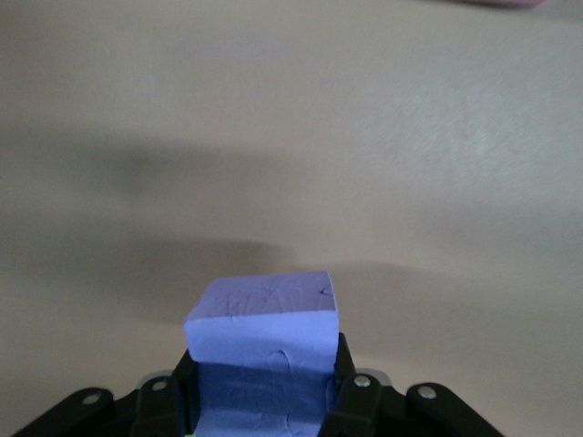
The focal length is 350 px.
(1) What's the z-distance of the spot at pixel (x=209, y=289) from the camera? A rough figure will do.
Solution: The distance between the lens and the spot at pixel (x=209, y=289) is 147 mm.
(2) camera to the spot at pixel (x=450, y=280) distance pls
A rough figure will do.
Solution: Measured from the camera, the spot at pixel (x=450, y=280) is 243 mm away.
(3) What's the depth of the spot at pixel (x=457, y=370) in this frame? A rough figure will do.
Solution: The z-distance from the camera to the spot at pixel (x=457, y=370) is 257 mm.
